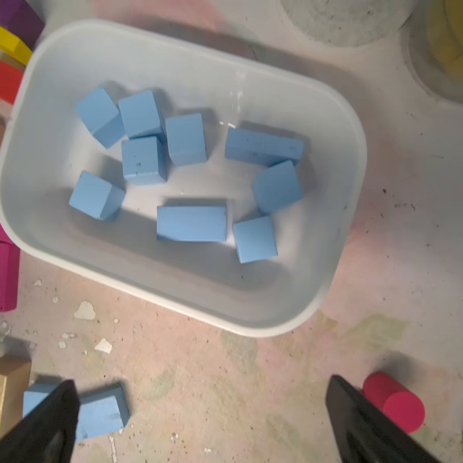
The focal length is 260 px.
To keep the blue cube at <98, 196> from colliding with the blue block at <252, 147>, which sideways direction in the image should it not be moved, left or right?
right
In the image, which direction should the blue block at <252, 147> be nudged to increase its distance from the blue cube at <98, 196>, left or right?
right
